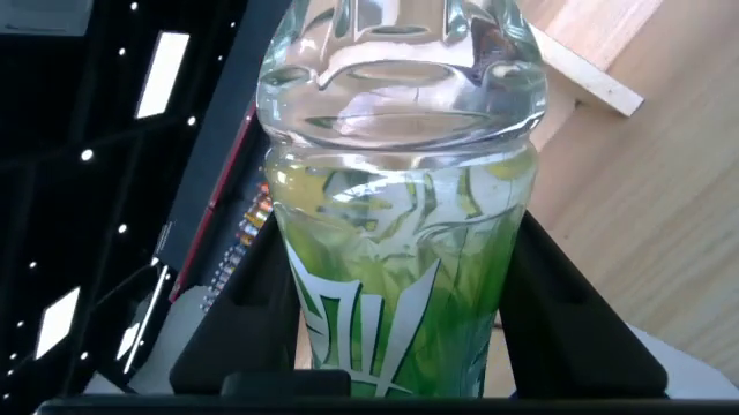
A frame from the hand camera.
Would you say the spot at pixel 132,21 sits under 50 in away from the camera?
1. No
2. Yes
1. No
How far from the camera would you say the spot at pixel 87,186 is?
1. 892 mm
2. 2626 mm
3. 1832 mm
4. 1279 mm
2. 2626 mm
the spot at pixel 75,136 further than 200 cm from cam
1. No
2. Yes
2. Yes
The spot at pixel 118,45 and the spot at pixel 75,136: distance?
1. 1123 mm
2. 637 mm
2. 637 mm
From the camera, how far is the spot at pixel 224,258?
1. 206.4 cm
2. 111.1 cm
1. 206.4 cm
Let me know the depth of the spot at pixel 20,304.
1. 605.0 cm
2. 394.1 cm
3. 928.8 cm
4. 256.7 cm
4. 256.7 cm
